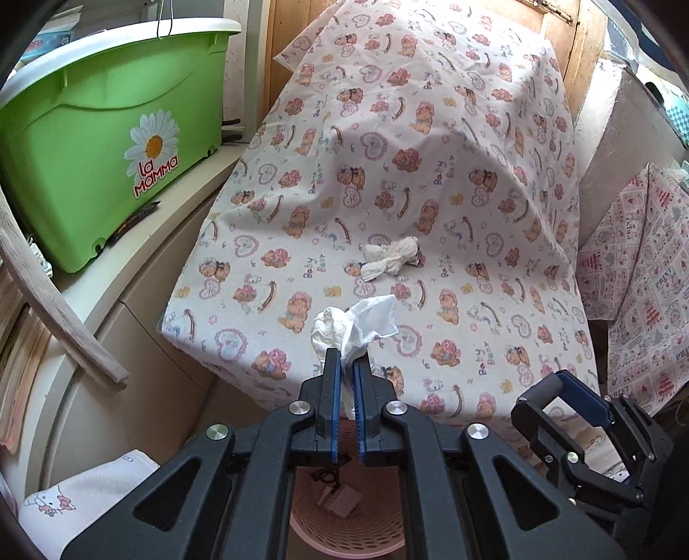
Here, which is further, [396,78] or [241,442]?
[396,78]

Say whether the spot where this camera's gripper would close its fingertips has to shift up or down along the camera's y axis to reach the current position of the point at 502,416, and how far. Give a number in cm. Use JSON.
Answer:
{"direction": "down", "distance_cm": 9.2}

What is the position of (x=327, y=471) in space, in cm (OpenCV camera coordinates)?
(-3.3, 40.4, 48.1)

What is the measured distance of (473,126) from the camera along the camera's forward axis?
0.249 m

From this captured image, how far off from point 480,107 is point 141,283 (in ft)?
1.673

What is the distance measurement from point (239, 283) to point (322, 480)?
1.549 feet

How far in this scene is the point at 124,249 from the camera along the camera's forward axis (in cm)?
25.2

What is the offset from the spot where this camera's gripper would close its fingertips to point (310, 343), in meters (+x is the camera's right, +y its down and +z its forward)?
(-0.029, 0.016, 0.102)

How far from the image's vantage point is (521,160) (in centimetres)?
27.5

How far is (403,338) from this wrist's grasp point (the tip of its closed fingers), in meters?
0.133

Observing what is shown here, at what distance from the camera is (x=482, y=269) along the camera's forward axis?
33.0 cm

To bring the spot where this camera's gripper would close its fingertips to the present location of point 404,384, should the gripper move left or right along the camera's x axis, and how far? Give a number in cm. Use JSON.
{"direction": "right", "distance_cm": 5.4}

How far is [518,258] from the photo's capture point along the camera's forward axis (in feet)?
1.094

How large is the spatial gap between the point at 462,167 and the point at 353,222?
0.505 feet

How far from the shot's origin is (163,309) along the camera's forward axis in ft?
1.094

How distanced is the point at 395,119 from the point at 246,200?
8.75 inches

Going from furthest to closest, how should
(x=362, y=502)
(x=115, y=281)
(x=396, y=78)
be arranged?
(x=362, y=502), (x=396, y=78), (x=115, y=281)

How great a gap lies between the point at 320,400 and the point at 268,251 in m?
0.252

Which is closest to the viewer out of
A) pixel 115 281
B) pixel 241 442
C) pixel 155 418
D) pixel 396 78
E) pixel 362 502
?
pixel 241 442

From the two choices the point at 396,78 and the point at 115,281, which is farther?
the point at 396,78

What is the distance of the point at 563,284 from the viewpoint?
34.2 cm

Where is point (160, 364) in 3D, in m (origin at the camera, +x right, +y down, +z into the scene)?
(-0.296, 0.124, 0.342)

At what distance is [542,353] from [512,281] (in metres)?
0.115

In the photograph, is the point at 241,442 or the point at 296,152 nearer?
the point at 241,442

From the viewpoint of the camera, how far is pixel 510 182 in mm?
260

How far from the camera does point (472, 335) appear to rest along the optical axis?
26.0 cm

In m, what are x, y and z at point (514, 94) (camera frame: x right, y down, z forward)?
(0.249, -0.281, 0.244)
